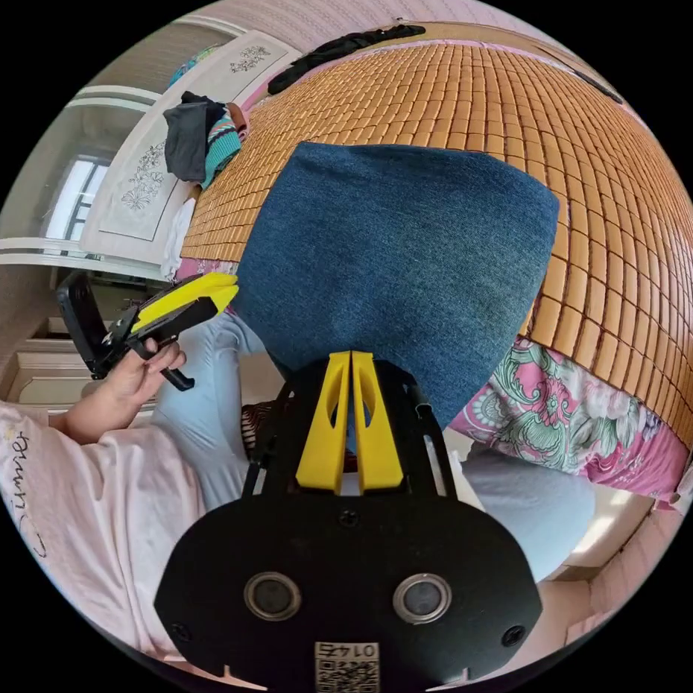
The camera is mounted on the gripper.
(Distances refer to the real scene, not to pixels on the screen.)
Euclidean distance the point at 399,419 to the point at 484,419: 128 mm
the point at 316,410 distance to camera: 81 mm
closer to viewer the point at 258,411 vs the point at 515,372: the point at 515,372
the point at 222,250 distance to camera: 384 mm
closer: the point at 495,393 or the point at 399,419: the point at 399,419
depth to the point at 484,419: 151 mm
